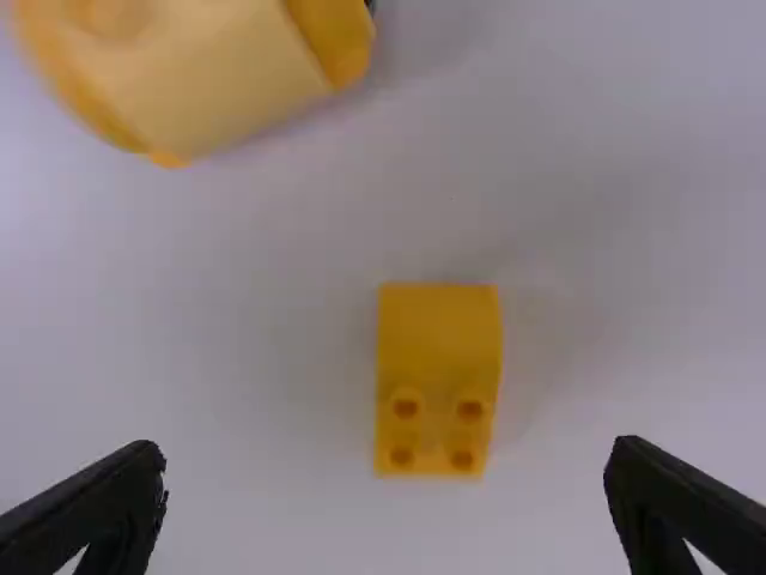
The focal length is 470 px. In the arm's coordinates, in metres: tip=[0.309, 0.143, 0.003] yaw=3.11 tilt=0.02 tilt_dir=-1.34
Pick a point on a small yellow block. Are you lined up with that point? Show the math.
Small yellow block: at (439, 330)
Where the gripper would land: (388, 391)
Error right in the image ≈ 0.014 m
Error up in the image ≈ 0.014 m
Image right, in the arm's axes = (cos(yaw), sin(yaw)) = (cos(3.11), sin(3.11)) = (-1.000, 0.032)
Image up, in the arm's axes = (-sin(yaw), cos(yaw)) = (-0.032, -1.000)
Move = error right × image right + error up × image up = 0.014 × (-1.000, 0.032) + 0.014 × (-0.032, -1.000) = (-0.014, -0.014) m
Target = tip + move = (0.309, 0.143) + (-0.014, -0.014) = (0.295, 0.129) m
Distance to move = √((-0.014)² + (-0.014)²) = 0.01980 m
Lined up (within 0.02 m)? 0.01980 < 0.02, so yes
